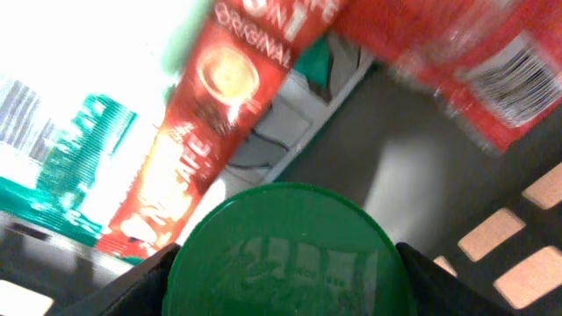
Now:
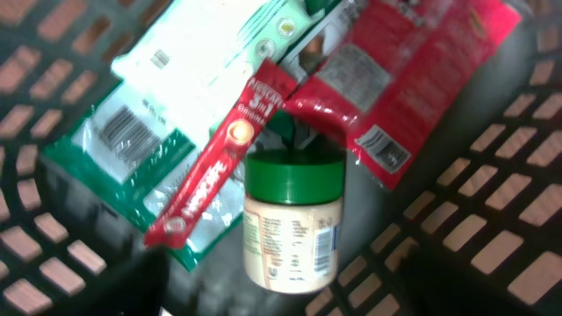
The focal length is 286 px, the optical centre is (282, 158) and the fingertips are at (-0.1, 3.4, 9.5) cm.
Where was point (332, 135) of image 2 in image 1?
[406, 64]
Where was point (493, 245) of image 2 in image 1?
out of view
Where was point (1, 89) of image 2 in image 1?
out of view
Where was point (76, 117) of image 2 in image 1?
out of view
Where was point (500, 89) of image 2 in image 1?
out of view
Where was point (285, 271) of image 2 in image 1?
out of view
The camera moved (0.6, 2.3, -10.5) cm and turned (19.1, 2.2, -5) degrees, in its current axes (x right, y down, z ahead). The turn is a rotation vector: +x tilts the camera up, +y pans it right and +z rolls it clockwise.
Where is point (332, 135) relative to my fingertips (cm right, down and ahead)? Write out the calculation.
Match in image 1: (406, 64)
Lens distortion: small
Without the rotation = (406, 64) rotated by (-19.1, -2.2, 5) degrees = (391, 173)
Shift in x = 391 - 332 = 59 px
Pixels from centre = 391 - 282 = 109 px
Depth = (focal length · move right - pixels from centre · move ahead) / shift = (286 · 0.6 - 109 · (-10.5)) / 59 = (171.6 - (-1144.5)) / 59 = 1316.1 / 59 = 22.3 cm
Right of the camera = (x - centre x) · depth / focal length = (332 - 282) · 22.3 / 286 = 3.9 cm
Down from the camera = (y - centre y) · depth / focal length = (135 - 158) · 22.3 / 286 = -1.8 cm
From the fingertips = (right, down, depth) - fingertips = (3.9, -1.8, 22.3) - (-0.1, 3.4, 9.5) = (4.0, -5.2, 12.8) cm
Is that point where the fingertips would close? no
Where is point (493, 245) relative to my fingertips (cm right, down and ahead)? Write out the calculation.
Match in image 1: out of view, so can't triangulate
Depth ≈ 15.5 cm
Right of the camera ≈ 11.6 cm
Down from the camera ≈ 4.8 cm
From the fingertips = (right, down, depth) - fingertips = (11.6, 4.8, 15.5) - (-0.1, 3.4, 9.5) = (11.7, 1.4, 6.0) cm
Is that point where the fingertips would close? no
